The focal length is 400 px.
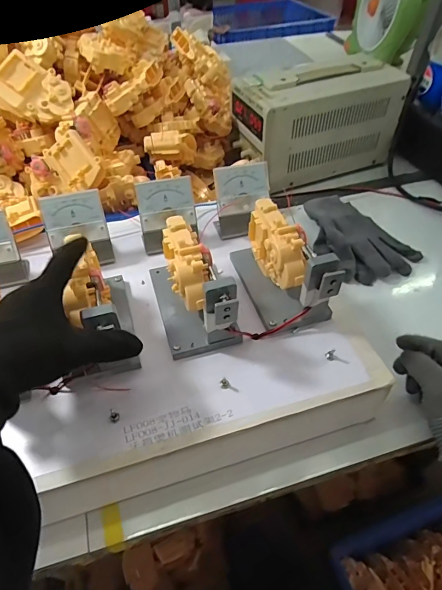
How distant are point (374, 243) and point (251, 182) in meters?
0.21

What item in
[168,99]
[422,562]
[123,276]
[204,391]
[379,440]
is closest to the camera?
[204,391]

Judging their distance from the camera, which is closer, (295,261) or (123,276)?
(295,261)

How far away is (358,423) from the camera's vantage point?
40.7 centimetres

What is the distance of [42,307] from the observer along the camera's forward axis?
279 millimetres

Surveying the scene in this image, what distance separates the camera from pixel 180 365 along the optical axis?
1.220 ft

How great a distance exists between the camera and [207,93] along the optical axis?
67.7cm

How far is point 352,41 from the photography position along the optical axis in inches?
43.49

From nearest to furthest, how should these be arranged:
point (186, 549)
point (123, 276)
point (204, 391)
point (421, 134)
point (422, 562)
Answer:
point (204, 391), point (123, 276), point (421, 134), point (422, 562), point (186, 549)

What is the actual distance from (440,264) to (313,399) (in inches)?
19.80

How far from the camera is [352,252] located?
0.57 meters

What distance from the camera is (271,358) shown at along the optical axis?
0.38 meters

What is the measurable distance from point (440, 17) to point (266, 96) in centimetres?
38.7

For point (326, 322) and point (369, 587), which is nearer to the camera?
point (326, 322)

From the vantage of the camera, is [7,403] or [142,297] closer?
[7,403]

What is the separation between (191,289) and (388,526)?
2.777ft

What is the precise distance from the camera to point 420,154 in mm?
720

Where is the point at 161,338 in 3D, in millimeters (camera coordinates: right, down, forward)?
(-58, 42, 391)

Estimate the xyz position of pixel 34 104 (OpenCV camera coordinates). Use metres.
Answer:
(-0.244, -0.248, 0.526)

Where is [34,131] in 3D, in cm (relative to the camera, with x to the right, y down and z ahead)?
(-26.0, -22.8, 56.2)

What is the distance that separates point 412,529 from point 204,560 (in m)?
0.46

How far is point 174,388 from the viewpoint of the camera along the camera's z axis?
0.36m

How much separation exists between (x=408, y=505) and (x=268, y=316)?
76.6 cm
